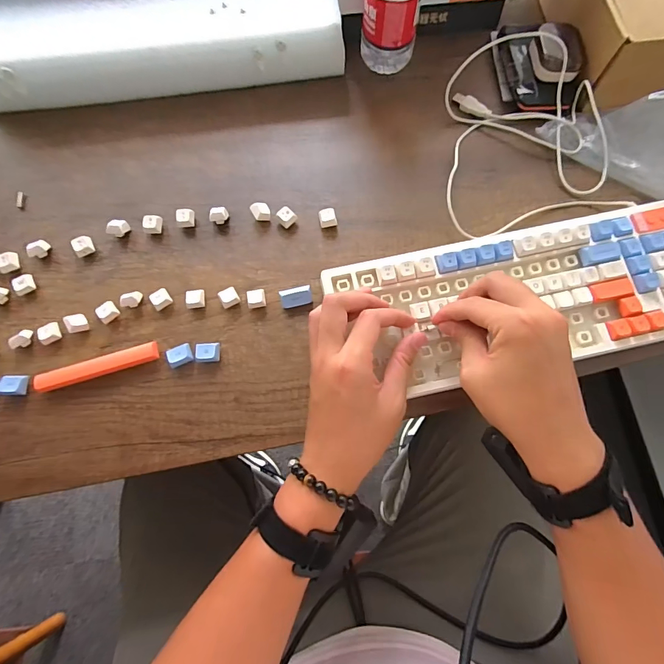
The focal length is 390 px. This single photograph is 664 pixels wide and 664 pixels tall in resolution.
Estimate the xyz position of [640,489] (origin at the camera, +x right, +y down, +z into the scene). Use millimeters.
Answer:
(838, 424, 1051)

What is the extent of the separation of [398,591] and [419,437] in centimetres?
22.7

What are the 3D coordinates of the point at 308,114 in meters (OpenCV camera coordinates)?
(-0.028, -0.270, 0.475)

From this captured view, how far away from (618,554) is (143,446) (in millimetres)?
397

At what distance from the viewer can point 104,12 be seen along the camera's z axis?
455 millimetres

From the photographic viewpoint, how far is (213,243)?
1.411 feet

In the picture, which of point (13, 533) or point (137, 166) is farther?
point (13, 533)

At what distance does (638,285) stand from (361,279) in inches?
10.68

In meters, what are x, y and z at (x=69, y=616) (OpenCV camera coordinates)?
(-0.647, 0.701, 1.001)

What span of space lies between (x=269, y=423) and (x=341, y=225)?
224mm

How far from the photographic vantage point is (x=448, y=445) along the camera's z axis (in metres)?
0.556

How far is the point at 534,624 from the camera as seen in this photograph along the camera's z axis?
419 millimetres

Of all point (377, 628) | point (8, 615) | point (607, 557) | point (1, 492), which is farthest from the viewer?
point (8, 615)

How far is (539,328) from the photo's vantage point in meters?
0.269

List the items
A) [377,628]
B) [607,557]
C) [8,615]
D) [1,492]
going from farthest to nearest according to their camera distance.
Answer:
[8,615], [377,628], [1,492], [607,557]

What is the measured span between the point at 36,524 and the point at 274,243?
1111 millimetres

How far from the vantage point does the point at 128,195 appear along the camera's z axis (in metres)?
0.450

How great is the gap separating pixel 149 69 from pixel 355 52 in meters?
0.247

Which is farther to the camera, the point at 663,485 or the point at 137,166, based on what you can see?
the point at 663,485

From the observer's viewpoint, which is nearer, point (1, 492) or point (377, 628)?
point (1, 492)

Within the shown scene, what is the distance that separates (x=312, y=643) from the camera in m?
0.422

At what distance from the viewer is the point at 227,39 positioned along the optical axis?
0.430 meters

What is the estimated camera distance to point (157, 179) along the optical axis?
456 mm
